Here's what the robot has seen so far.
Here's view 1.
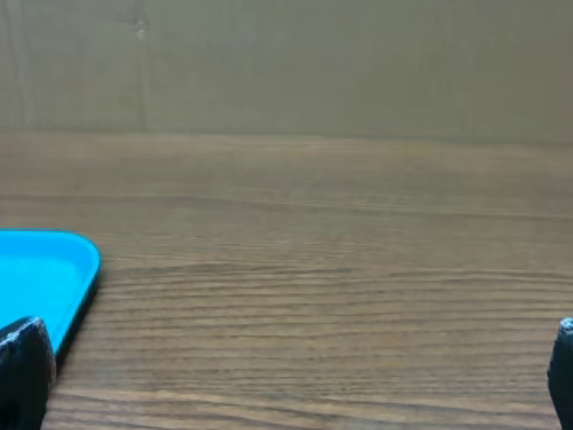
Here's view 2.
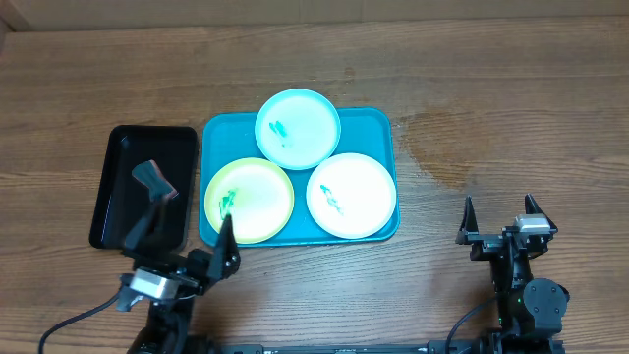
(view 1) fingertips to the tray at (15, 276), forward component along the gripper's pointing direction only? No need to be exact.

9 inches

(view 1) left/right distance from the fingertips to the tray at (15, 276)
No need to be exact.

left: 8 inches

